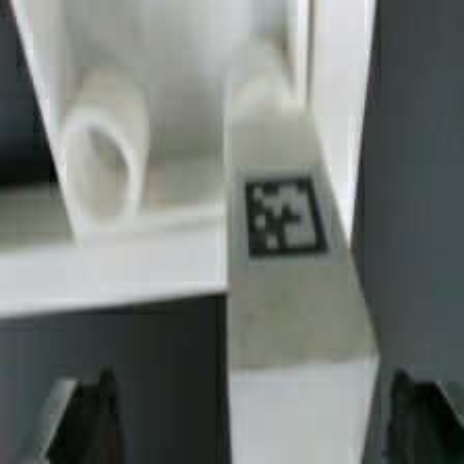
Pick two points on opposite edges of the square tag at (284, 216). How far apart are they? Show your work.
Physical span: about 2.0 cm
Opposite edges: (247, 219), (319, 214)
Span in the image = sqrt((319 - 247)^2 + (219 - 214)^2) = 72 px
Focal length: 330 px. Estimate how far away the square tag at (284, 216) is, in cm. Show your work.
Distance from the camera = focal length * physical span / span in the image = 330 * 2.0 / 72 = 9.2 cm
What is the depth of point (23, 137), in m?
0.159
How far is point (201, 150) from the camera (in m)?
0.164
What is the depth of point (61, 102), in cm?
13.2
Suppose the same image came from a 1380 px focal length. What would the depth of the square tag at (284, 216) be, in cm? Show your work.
Distance from the camera = focal length * physical span / span in the image = 1380 * 2.0 / 72 = 38.3 cm
